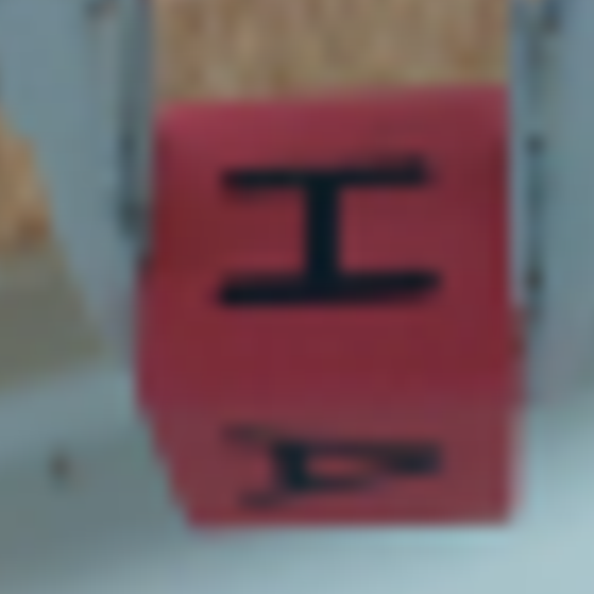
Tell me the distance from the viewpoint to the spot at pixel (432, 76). Around 10.2 inches.
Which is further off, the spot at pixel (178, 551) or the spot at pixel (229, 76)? The spot at pixel (178, 551).
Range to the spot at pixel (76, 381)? Around 12.6 inches.
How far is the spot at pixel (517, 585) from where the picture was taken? Around 13.3 inches.
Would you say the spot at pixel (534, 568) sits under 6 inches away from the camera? No.
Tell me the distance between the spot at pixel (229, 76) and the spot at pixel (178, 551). Around 4.6 inches.
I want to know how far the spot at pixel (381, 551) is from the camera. Around 13.4 inches.
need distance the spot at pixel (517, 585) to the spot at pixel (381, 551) Around 1.0 inches.
